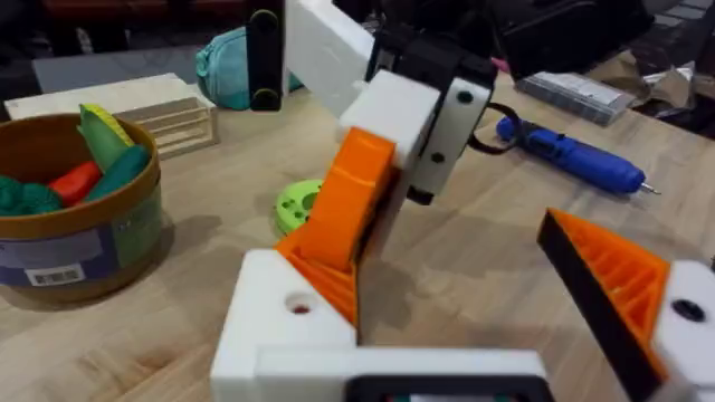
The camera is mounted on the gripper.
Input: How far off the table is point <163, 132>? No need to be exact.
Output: 22 mm.
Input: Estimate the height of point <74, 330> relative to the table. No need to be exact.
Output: 0 mm.
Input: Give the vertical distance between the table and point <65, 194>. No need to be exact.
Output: 60 mm.
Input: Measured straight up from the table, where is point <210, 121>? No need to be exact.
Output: 32 mm.
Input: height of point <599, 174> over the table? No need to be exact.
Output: 24 mm.
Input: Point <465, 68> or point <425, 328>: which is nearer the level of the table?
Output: Point <425, 328>.
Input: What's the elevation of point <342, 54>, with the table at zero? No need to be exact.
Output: 200 mm.
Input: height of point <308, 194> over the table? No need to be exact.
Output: 20 mm.
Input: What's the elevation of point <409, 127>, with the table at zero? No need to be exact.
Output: 208 mm.
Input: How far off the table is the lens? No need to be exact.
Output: 285 mm.
